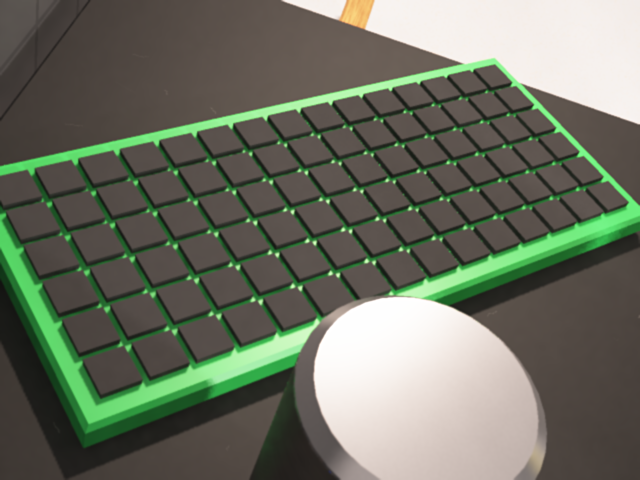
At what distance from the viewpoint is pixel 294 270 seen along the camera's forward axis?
1.280ft

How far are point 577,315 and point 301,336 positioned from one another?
0.14 metres

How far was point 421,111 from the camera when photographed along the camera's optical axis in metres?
0.48

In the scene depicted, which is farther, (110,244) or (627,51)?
(627,51)

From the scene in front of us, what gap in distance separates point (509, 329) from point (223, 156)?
5.90 inches

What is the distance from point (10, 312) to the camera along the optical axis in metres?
0.36

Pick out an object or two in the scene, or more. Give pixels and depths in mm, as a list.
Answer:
- keyboard (284, 232): 403 mm

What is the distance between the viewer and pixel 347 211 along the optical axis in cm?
42.1

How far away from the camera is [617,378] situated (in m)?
0.42

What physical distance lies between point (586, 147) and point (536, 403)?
313 millimetres

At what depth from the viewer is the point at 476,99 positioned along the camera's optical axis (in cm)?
50.0

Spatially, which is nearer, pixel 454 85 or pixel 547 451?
pixel 547 451

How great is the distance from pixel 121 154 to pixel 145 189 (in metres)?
0.02

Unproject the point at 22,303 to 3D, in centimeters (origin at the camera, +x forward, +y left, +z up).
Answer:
(35.3, 11.1, -2.4)

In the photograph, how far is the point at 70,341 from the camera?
1.133 feet

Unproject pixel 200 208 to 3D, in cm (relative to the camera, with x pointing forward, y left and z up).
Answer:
(40.4, 5.1, 1.3)

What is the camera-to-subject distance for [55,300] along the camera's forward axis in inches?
13.85

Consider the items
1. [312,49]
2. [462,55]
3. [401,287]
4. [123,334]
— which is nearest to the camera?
[123,334]
